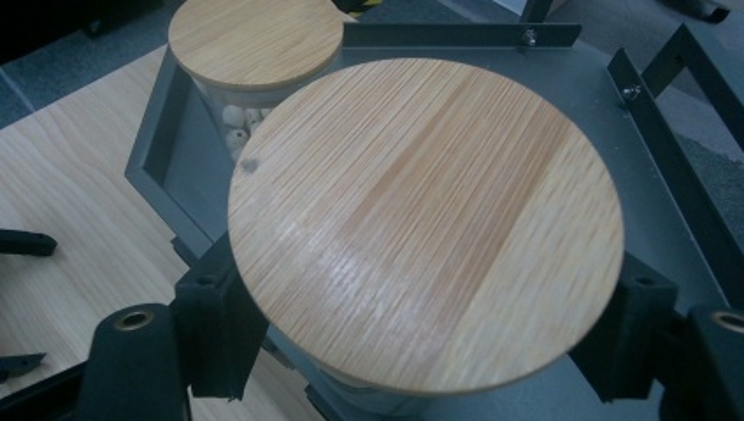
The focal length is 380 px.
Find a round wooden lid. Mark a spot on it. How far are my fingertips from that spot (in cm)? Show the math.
Where the fingertips would meet: at (401, 240), depth ≈ 11.2 cm
Round wooden lid: at (425, 214), depth ≈ 5.2 cm
Ahead = object depth − fingertip depth = 5.2 − 11.2 = -6.0 cm
Right of the fingertips ≈ -0.1 cm
Down from the fingertips ≈ -0.8 cm
Total distance = √(ahead² + right² + down²) = √((-6.0)² + (-0.1)² + (-0.8)²) = 6.1 cm
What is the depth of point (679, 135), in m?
1.20
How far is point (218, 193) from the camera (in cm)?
20.3
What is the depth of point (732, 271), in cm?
17.8
